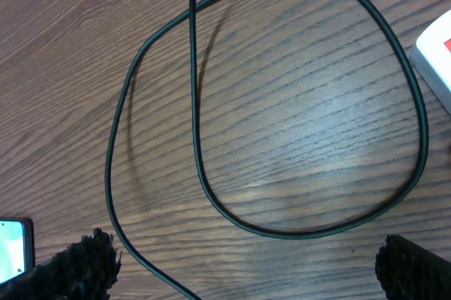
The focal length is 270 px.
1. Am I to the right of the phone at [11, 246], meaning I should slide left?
Yes.
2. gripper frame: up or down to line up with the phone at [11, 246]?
down
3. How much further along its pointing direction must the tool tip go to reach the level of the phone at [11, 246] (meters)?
0.152
